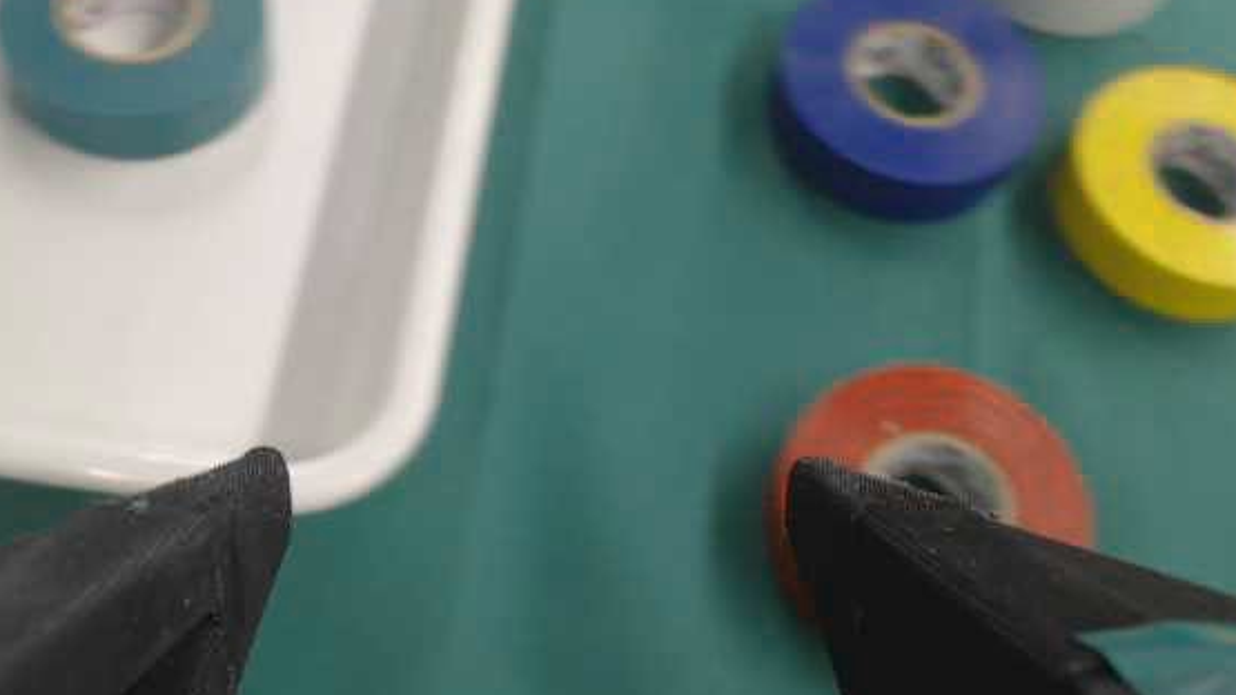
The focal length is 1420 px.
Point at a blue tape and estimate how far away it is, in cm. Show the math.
Location: (883, 165)
Edge pixels: (786, 38), (1023, 157)
Size in the image = sqrt((1023 - 786)^2 + (157 - 38)^2) = 265 px
Actual size: about 7.2 cm
Distance = focal length * actual size / size in the image = 1420 * 7.2 / 265 = 38.6 cm
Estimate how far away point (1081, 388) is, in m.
0.37
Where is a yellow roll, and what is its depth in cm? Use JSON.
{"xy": [1159, 181], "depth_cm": 40.1}
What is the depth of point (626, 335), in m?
0.37
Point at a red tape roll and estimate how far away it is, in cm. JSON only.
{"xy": [927, 426], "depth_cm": 34.2}
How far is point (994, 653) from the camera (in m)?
0.11
